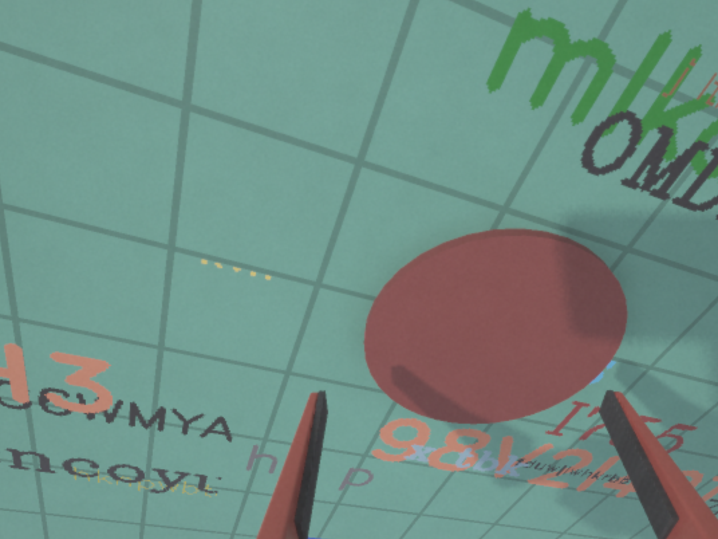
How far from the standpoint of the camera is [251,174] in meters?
0.119

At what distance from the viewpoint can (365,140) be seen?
0.112 m

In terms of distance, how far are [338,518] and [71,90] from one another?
0.718ft

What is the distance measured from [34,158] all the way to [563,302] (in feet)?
0.510

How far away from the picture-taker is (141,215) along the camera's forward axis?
128 mm

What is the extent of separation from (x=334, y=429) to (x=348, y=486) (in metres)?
0.045

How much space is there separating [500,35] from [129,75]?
0.087 meters

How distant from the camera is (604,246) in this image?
12.8 cm

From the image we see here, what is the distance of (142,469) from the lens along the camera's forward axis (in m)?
0.207

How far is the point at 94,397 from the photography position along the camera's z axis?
6.98 inches

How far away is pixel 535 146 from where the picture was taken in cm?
11.0

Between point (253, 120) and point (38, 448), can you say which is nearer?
point (253, 120)

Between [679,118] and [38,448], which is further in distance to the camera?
[38,448]

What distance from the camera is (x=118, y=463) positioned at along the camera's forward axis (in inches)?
8.04

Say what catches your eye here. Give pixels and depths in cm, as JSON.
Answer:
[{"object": "coaster", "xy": [494, 326], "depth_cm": 14.4}]

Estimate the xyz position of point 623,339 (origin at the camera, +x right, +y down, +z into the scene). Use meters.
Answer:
(0.098, 0.026, 0.152)

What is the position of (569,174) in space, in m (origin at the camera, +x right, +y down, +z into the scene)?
(0.059, -0.026, 0.114)
